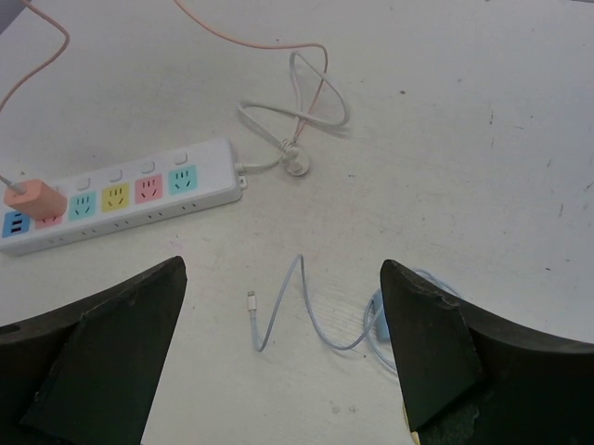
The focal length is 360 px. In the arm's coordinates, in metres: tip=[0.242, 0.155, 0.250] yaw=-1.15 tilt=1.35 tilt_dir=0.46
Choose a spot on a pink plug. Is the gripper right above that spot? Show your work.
Pink plug: pixel (40, 203)
Spot straight below the gripper: (326, 349)
Gap right in the image ≈ -0.309 m
Gap up in the image ≈ 0.147 m
Image right, in the arm's axes = (cos(yaw), sin(yaw)) = (cos(-1.15), sin(-1.15)) = (0.408, -0.913)
Image up, in the arm's axes = (-sin(yaw), cos(yaw)) = (0.913, 0.408)
Move = gap right × image right + gap up × image up = -0.309 × (0.408, -0.913) + 0.147 × (0.913, 0.408) = (0.008, 0.342) m
Goal = tip + move = (0.242, 0.155) + (0.008, 0.342) = (0.250, 0.497) m
Distance to move = √(0.008² + 0.342²) = 0.342 m
Lined up (within 0.02 m)? 0.342 ≥ 0.02, so no
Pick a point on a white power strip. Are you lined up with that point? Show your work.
White power strip: pixel (192, 178)
Spot straight below the gripper: (326, 349)
Gap right in the image ≈ -0.147 m
Gap up in the image ≈ 0.185 m
Image right, in the arm's axes = (cos(yaw), sin(yaw)) = (cos(-1.15), sin(-1.15)) = (0.408, -0.913)
Image up, in the arm's axes = (-sin(yaw), cos(yaw)) = (0.913, 0.408)
Move = gap right × image right + gap up × image up = -0.147 × (0.408, -0.913) + 0.185 × (0.913, 0.408) = (0.109, 0.210) m
Goal = tip + move = (0.242, 0.155) + (0.109, 0.210) = (0.351, 0.365) m
Distance to move = √(0.109² + 0.210²) = 0.237 m
Lined up (within 0.02 m)? 0.237 ≥ 0.02, so no
